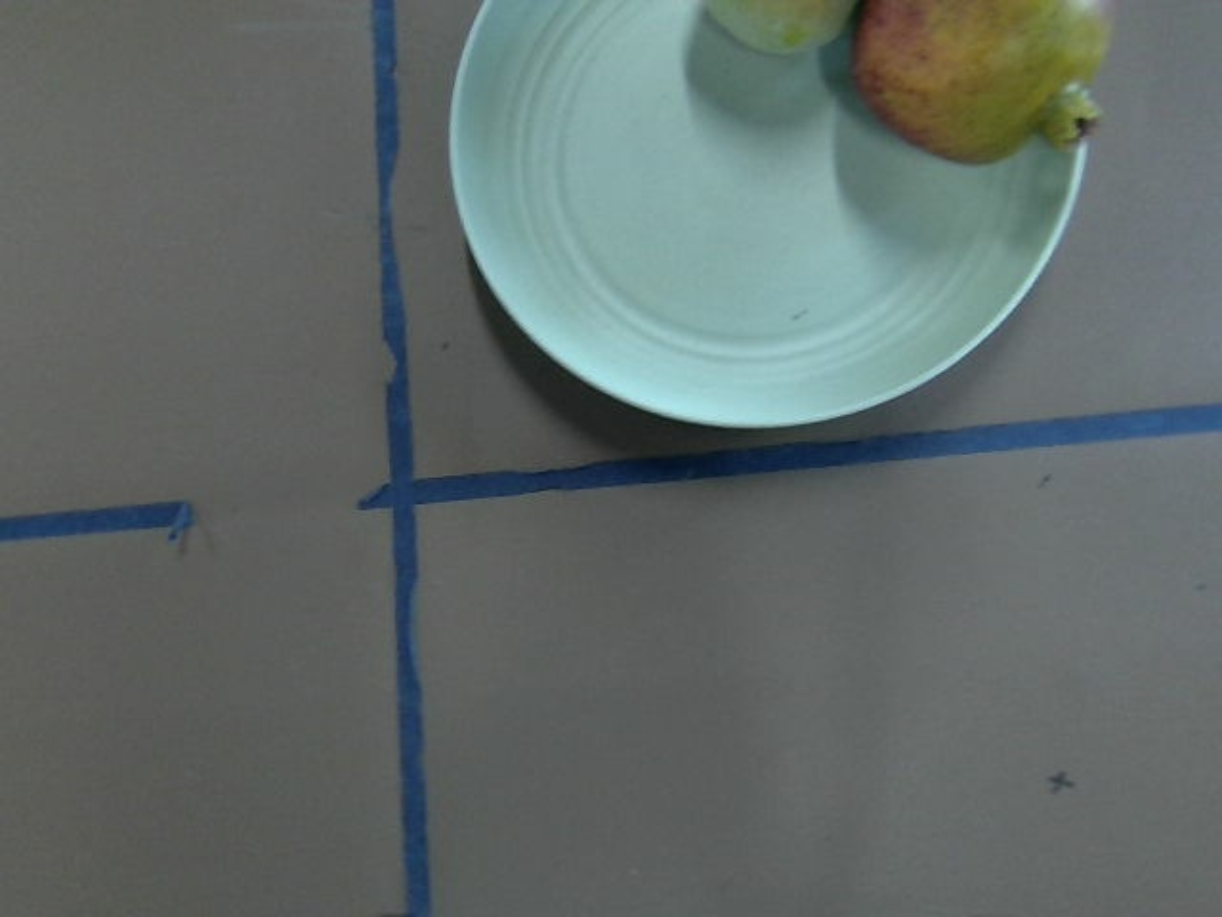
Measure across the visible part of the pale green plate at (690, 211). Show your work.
True span ≈ 21.3 cm
Edge pixels: (451, 145), (1018, 300)
Span in pixels = √((1018 - 451)² + (300 - 145)²) = 588 px
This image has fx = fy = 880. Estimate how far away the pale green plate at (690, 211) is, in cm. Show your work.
Depth = focal length · true span / span in pixels = 880 · 21.3 / 588 = 31.9 cm
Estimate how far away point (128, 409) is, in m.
0.372
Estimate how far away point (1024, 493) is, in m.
0.328
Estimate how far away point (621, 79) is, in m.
0.350
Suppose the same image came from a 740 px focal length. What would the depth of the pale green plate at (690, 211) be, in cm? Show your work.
Depth = focal length · true span / span in pixels = 740 · 21.3 / 588 = 26.8 cm
